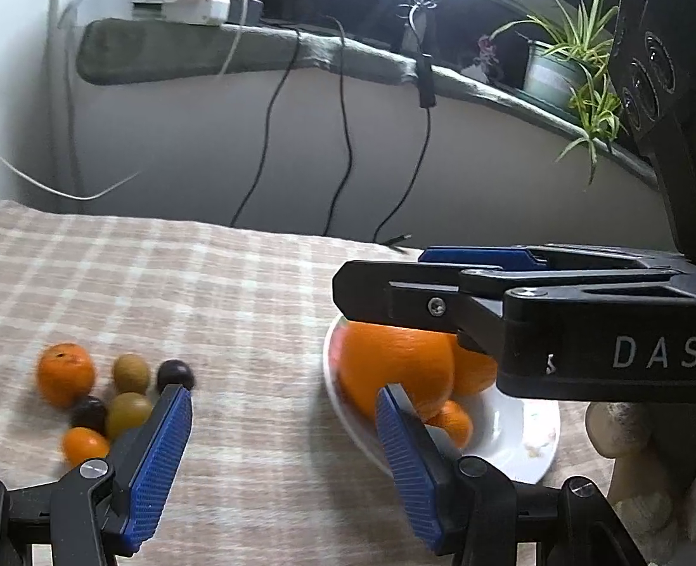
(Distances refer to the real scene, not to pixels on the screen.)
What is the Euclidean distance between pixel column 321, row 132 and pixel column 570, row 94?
Roughly 41.3 cm in a straight line.

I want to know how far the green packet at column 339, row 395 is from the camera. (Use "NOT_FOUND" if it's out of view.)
NOT_FOUND

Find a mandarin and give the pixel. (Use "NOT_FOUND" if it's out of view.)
column 65, row 374

